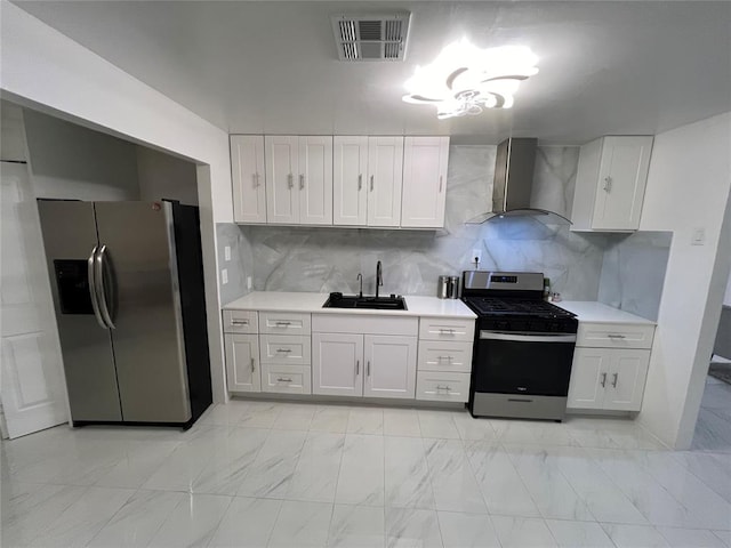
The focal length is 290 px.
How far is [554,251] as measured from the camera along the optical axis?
9.57 ft

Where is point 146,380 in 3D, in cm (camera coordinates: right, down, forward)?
(-170, 83, 223)

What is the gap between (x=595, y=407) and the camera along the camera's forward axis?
2.48 meters

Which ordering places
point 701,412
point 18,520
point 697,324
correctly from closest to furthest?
1. point 18,520
2. point 697,324
3. point 701,412

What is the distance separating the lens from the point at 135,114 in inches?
63.5

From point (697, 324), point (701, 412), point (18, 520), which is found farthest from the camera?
point (701, 412)

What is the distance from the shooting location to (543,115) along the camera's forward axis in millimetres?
2031

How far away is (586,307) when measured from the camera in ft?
9.00

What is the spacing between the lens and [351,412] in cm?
257

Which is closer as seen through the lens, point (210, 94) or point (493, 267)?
point (210, 94)

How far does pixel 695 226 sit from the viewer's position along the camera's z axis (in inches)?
80.5

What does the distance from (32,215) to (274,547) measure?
278 centimetres

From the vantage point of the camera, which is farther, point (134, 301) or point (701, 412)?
point (701, 412)

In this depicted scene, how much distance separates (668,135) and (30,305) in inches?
200

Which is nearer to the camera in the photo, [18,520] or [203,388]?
[18,520]

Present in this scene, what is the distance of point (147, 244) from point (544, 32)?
2571mm

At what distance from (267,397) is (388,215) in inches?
82.4

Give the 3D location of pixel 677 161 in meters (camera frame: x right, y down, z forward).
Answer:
(2.38, -0.86, 2.19)

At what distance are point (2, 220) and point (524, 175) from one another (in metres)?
4.03

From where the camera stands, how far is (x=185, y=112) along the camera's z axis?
2.02 m

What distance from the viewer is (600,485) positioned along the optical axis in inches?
73.5

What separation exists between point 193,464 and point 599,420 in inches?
129

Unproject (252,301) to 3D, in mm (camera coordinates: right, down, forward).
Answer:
(-1061, 264, 2701)
